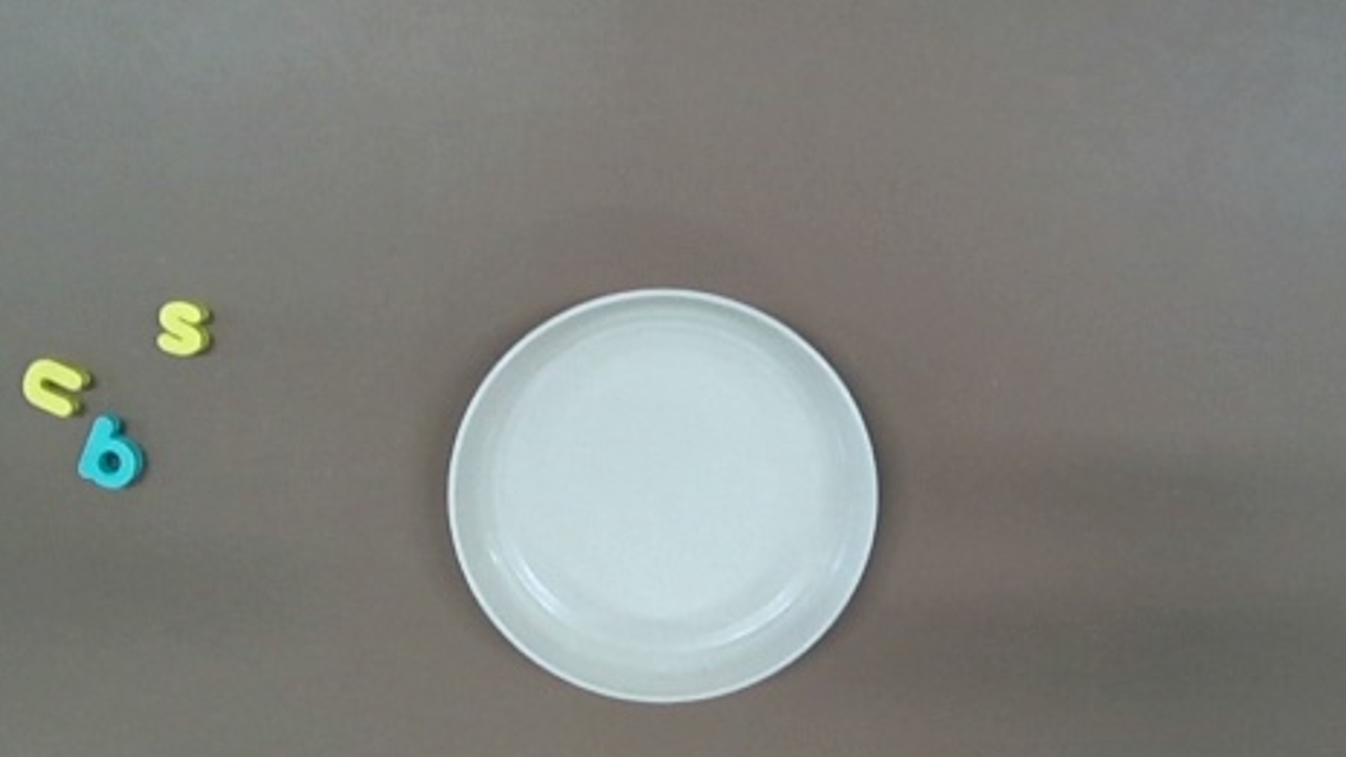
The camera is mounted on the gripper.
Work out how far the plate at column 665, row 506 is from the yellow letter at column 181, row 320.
24.0 centimeters.
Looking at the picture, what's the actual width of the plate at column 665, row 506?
20.0 centimeters.
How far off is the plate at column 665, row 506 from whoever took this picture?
54.2 centimeters.
